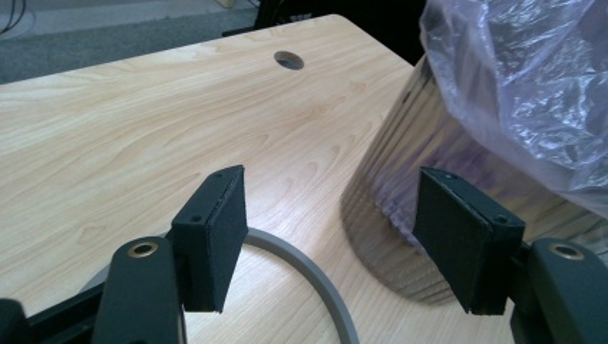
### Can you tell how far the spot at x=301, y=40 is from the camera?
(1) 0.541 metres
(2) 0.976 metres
(1) 0.541 metres

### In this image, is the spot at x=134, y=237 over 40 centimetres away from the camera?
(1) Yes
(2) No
(2) No

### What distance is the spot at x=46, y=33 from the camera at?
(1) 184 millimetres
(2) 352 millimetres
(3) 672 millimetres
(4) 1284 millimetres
(4) 1284 millimetres

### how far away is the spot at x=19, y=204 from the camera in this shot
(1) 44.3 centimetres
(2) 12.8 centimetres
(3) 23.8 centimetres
(3) 23.8 centimetres

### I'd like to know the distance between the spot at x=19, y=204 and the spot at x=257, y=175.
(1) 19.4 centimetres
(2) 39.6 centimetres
(1) 19.4 centimetres

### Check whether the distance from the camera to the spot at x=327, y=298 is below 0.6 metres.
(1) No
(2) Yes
(2) Yes

